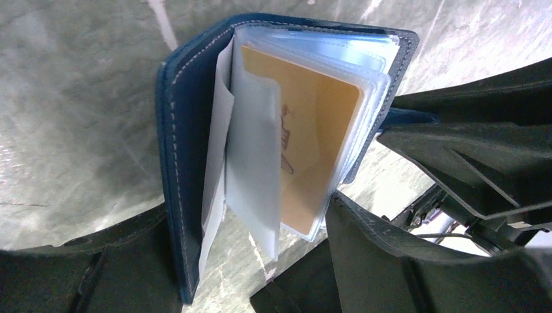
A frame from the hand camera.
- side offset the gold card: 0.9 in to the right
- L/R of the blue wallet w.r.t. gripper: Left
- the blue wallet camera distance: 3.4 in
